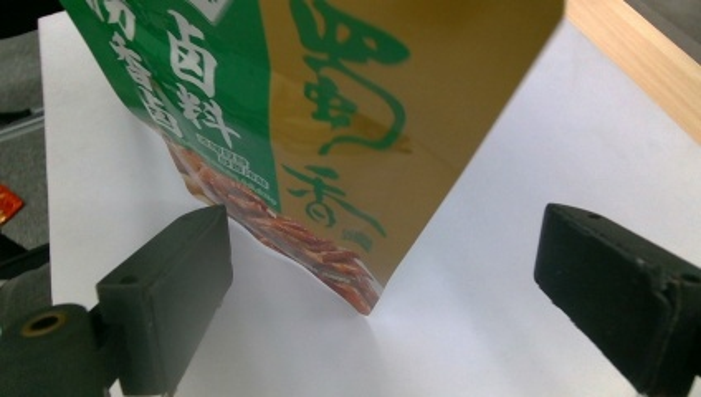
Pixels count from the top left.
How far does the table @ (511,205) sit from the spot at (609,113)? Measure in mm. Approximately 126 millimetres
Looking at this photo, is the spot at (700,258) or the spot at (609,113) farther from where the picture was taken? The spot at (609,113)
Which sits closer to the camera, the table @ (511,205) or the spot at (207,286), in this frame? The spot at (207,286)
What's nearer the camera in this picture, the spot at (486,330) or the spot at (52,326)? The spot at (52,326)
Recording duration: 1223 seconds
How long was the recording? The recording lasted 1223 seconds.
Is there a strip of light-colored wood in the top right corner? Yes, there is.
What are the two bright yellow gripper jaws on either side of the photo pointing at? The gripper jaws are black, not yellow.
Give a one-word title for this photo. Packaging
